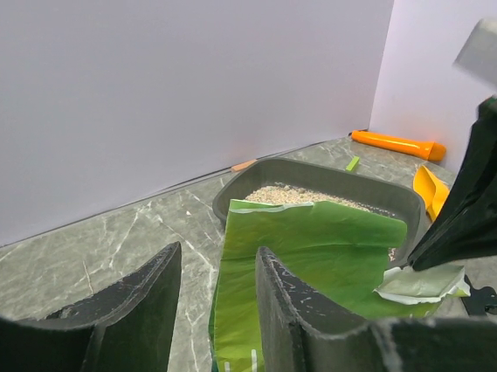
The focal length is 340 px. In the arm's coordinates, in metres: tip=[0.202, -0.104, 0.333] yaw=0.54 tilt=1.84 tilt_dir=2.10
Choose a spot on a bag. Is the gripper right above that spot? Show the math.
Bag: pixel (321, 253)
Spot straight below the gripper: below the image
Error right in the image ≈ 0.058 m
Error up in the image ≈ 0.047 m
Image right, in the arm's axes = (cos(yaw), sin(yaw)) = (cos(0.54), sin(0.54)) = (0.858, 0.514)
Image up, in the arm's axes = (-sin(yaw), cos(yaw)) = (-0.514, 0.858)
Move = error right · image right + error up · image up = 0.058 · (0.858, 0.514) + 0.047 · (-0.514, 0.858) = (0.026, 0.070) m
New position = tip + move = (0.202, -0.104) + (0.026, 0.070) = (0.228, -0.034) m
Distance to move = √(0.026² + 0.070²) = 0.075 m
Lined up (within 0.02 m)? 0.075 ≥ 0.02, so no
